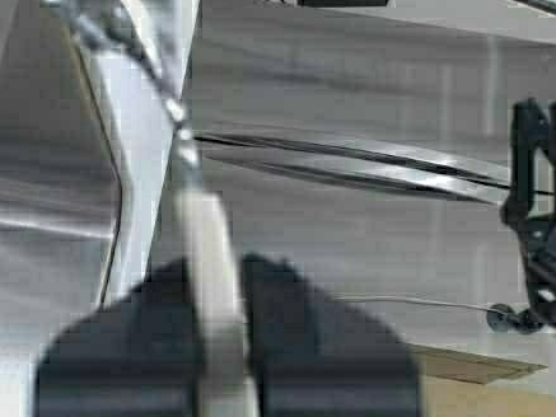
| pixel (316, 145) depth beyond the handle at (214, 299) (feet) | 5 |
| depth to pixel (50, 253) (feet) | 2 |
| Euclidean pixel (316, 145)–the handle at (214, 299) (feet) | 5 |
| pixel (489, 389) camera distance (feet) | 5 |
